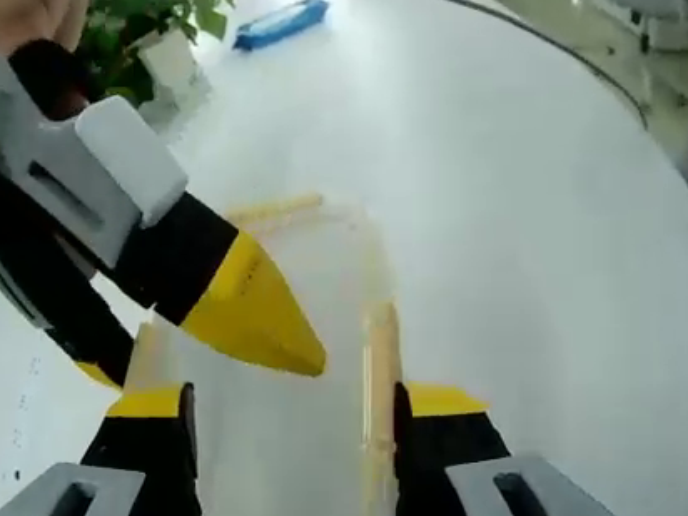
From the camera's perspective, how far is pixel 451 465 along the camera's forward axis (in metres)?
0.067

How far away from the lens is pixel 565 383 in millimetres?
149

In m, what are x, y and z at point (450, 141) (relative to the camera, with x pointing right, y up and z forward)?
(0.087, 0.090, 0.264)

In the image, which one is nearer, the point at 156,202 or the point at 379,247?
the point at 156,202

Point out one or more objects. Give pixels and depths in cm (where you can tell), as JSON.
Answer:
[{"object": "yellow latch", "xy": [379, 388]}, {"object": "potted plant", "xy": [137, 4], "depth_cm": 32.6}, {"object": "clear plastic food container", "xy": [288, 396]}, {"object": "white table", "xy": [530, 221], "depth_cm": 20.6}]

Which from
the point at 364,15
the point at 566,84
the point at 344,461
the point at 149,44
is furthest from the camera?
the point at 364,15

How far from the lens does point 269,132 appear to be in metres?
0.346

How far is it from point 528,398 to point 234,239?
158 mm

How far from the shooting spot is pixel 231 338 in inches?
3.57

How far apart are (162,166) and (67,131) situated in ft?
0.086

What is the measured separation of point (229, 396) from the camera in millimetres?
197

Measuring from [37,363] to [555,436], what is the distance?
0.433 meters

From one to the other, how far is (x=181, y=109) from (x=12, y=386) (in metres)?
0.459

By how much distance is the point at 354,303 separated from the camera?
212mm

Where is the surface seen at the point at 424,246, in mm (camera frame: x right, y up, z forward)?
(51, 7, 220)

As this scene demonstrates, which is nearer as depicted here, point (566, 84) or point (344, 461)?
point (344, 461)

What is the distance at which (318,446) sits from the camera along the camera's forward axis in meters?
0.168

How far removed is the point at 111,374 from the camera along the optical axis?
12.8 cm
